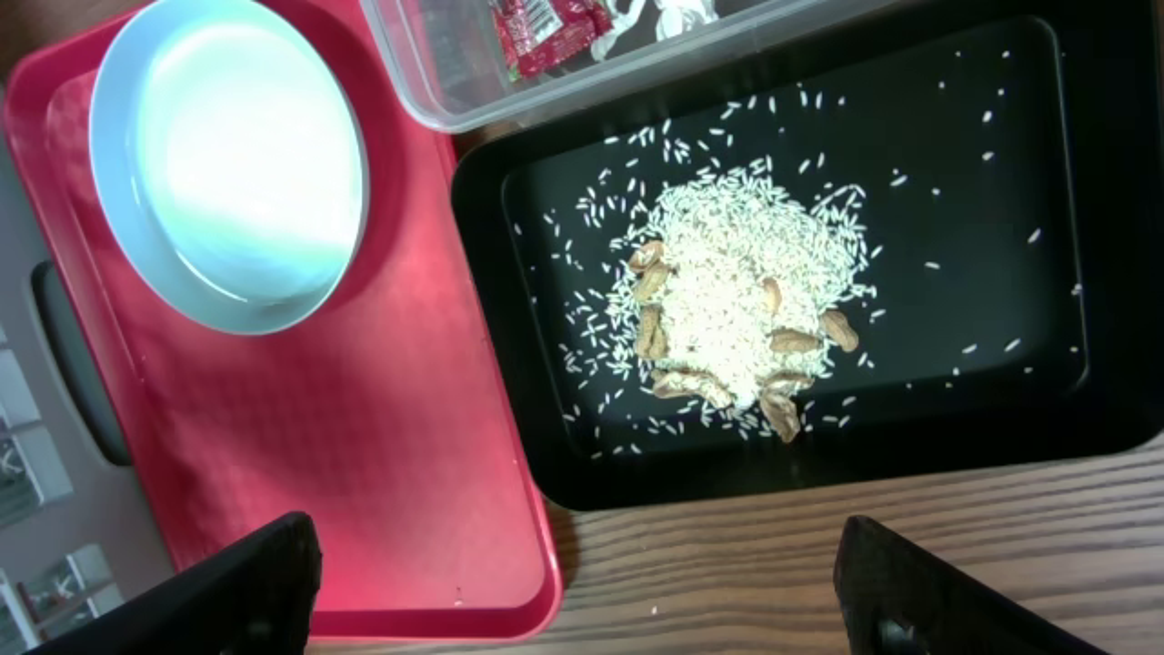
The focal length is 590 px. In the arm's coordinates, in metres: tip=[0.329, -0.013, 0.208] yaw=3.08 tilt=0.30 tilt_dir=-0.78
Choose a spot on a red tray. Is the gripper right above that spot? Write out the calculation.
Red tray: at (337, 419)
Going straight down, the gripper lands at: (675, 302)
Gap right in the picture: about -0.209 m
Gap up in the picture: about -0.087 m
Picture right, in the arm's axes = (cos(yaw), sin(yaw)) = (cos(3.08), sin(3.08)) = (-0.998, 0.062)
Picture up, in the arm's axes = (-sin(yaw), cos(yaw)) = (-0.062, -0.998)
Move = gap right * picture right + gap up * picture up = -0.209 * (-0.998, 0.062) + (-0.087) * (-0.062, -0.998) = (0.214, 0.074) m
Target = tip + move = (0.329, -0.013) + (0.214, 0.074) = (0.543, 0.061) m
Distance to move = sqrt(0.214^2 + 0.074^2) = 0.226 m
Lined up (within 0.02 m)? 0.226 >= 0.02, so no
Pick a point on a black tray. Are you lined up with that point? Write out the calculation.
Black tray: at (1068, 181)
Going straight down, the gripper lands at: (675, 302)
Gap right in the picture: about 0.161 m
Gap up in the picture: about 0.059 m
Picture right, in the arm's axes = (cos(yaw), sin(yaw)) = (cos(3.08), sin(3.08)) = (-0.998, 0.062)
Picture up, in the arm's axes = (-sin(yaw), cos(yaw)) = (-0.062, -0.998)
Move = gap right * picture right + gap up * picture up = 0.161 * (-0.998, 0.062) + 0.059 * (-0.062, -0.998) = (-0.164, -0.049) m
Target = tip + move = (0.329, -0.013) + (-0.164, -0.049) = (0.165, -0.062) m
Distance to move = sqrt((-0.164)^2 + (-0.049)^2) = 0.171 m
Lined up (within 0.02 m)? 0.171 >= 0.02, so no
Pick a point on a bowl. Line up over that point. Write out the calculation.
Bowl: at (228, 161)
Going straight down, the gripper lands at: (675, 302)
Gap right in the picture: about -0.262 m
Gap up in the picture: about 0.071 m
Picture right, in the arm's axes = (cos(yaw), sin(yaw)) = (cos(3.08), sin(3.08)) = (-0.998, 0.062)
Picture up, in the arm's axes = (-sin(yaw), cos(yaw)) = (-0.062, -0.998)
Move = gap right * picture right + gap up * picture up = -0.262 * (-0.998, 0.062) + 0.071 * (-0.062, -0.998) = (0.257, -0.087) m
Target = tip + move = (0.329, -0.013) + (0.257, -0.087) = (0.586, -0.100) m
Distance to move = sqrt(0.257^2 + (-0.087)^2) = 0.271 m
Lined up before the move (within 0.02 m)? 0.271 >= 0.02, so no
